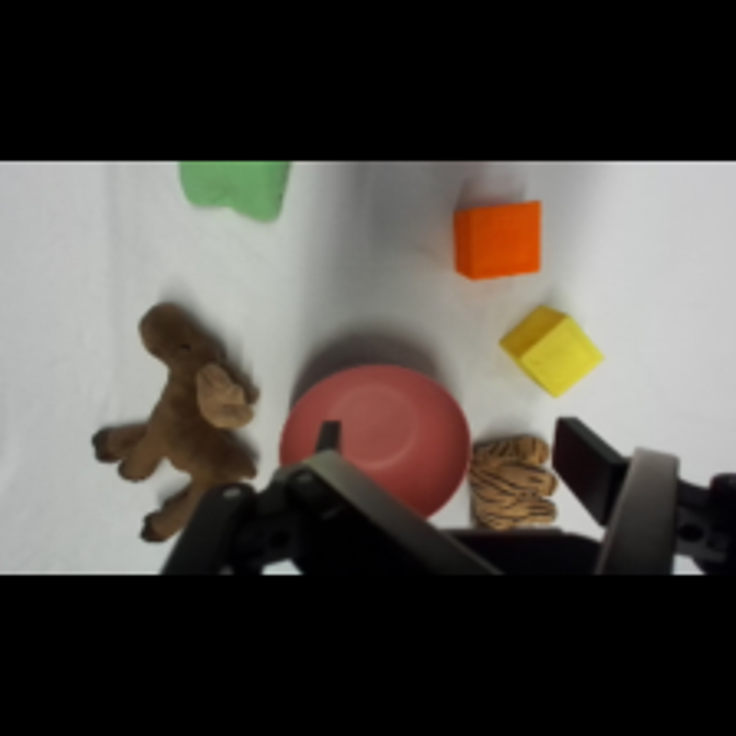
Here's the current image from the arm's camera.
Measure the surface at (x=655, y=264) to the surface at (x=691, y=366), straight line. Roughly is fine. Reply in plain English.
Somewhere around 122 millimetres.
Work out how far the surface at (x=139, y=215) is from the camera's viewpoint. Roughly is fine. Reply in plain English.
Its depth is about 342 millimetres.
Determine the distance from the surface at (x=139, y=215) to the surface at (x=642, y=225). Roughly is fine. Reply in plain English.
The distance is about 452 millimetres.
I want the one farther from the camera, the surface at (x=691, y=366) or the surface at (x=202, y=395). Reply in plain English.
The surface at (x=691, y=366), I'd say.
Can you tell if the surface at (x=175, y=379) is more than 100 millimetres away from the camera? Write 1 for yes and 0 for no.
1
